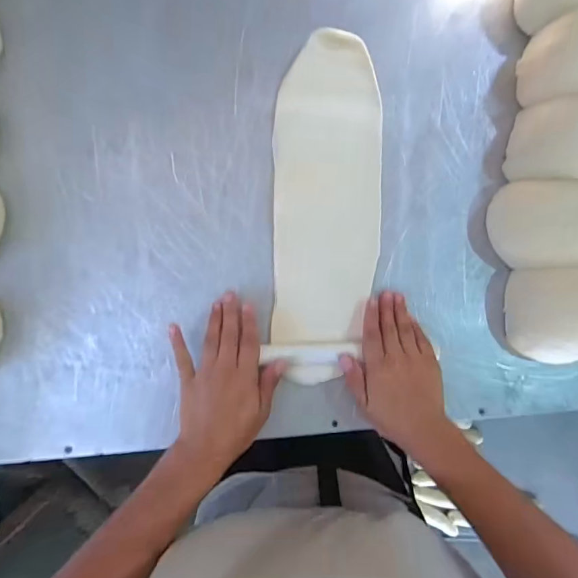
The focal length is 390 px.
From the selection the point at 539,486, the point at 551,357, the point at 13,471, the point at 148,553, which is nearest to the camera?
the point at 148,553

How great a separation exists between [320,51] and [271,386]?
1.204ft

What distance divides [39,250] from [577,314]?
23.08 inches

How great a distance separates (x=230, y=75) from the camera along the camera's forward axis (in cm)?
44.2

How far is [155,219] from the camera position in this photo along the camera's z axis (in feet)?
1.449

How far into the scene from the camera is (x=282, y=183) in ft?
1.431

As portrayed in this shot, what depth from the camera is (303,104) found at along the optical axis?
0.434 meters

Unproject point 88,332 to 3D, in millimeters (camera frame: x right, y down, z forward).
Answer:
(-211, 45, 442)

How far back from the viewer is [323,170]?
44.2cm

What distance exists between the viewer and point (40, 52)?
43.1 cm

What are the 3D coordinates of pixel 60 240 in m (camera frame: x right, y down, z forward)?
(-0.239, -0.052, 0.439)

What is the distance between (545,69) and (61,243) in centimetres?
55.7

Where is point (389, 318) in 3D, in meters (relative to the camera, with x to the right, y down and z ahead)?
(0.111, 0.032, 0.420)

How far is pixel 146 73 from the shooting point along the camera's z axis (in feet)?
1.456

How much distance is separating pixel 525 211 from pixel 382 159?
171 millimetres

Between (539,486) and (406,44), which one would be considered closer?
(406,44)

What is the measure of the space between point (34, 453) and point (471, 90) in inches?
24.67

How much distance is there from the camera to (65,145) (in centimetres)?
43.7

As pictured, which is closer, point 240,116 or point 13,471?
point 240,116

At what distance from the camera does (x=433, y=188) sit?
43.9cm

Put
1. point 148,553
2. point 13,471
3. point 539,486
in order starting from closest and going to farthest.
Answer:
point 148,553
point 13,471
point 539,486

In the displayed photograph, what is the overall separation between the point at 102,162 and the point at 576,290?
1.765 feet
